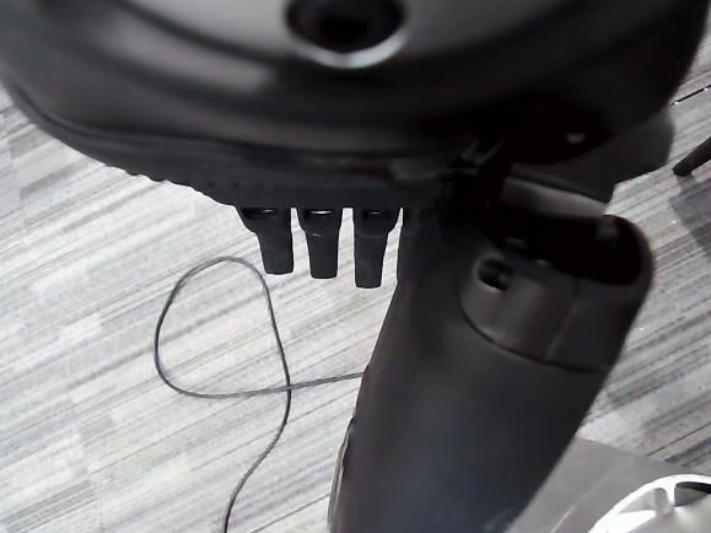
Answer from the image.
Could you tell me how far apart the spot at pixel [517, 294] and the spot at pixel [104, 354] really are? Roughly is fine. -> About 0.80 m
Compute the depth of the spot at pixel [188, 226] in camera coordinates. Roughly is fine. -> About 0.75 m
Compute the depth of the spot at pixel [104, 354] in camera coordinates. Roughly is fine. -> About 0.68 m
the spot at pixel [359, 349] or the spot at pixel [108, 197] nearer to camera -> The spot at pixel [359, 349]
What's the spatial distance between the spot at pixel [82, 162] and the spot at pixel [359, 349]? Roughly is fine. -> About 0.73 m
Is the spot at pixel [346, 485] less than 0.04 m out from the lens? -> No
